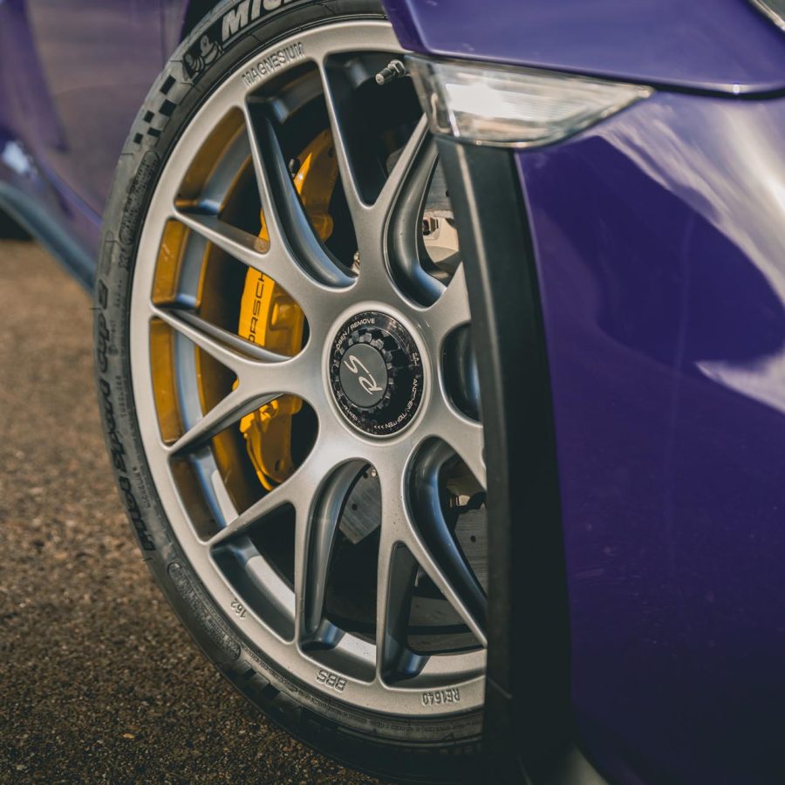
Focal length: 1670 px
Q: What's the z-distance of the yellow brake caliper @ <284, 319> from the camera, in m? Reply in plain English.
A: The yellow brake caliper @ <284, 319> lies at roughly 1.43 metres from the camera.
Q: teleop here, will the silver wheel spoke @ <442, 542> fit between the pads at 0.07 metres open?
A: yes
Q: To pick up the wheel center cap @ <376, 373>, how wide is it across, in m? Reply in plain English.
A: The width across the wheel center cap @ <376, 373> works out to 0.09 metres.
